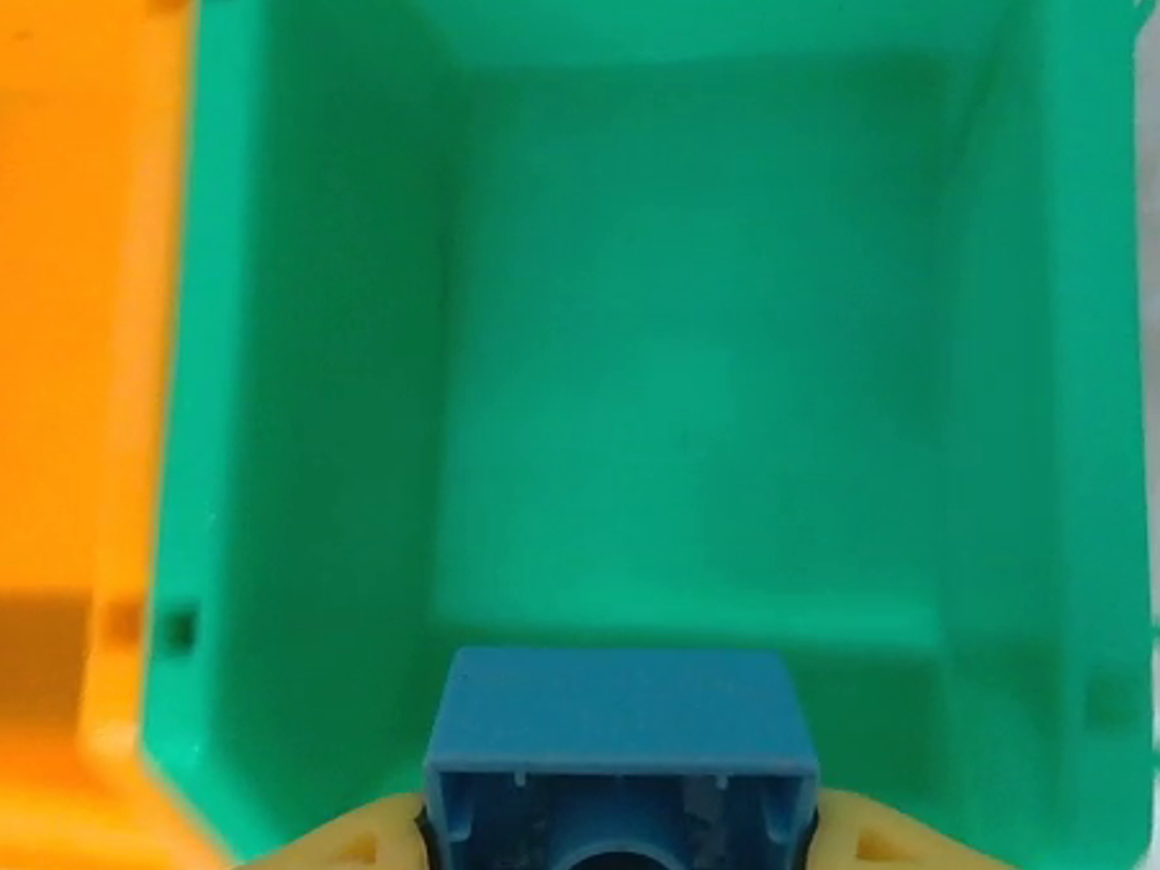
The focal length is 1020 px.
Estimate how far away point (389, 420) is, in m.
0.182
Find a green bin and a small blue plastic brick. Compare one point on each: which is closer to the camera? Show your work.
Green bin: pixel (659, 232), depth ≈ 20.3 cm
Small blue plastic brick: pixel (621, 796), depth ≈ 8.4 cm
Comparison: 8.4 < 20.3
Closer to the camera: small blue plastic brick
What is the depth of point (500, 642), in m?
0.202
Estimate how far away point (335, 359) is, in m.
0.160
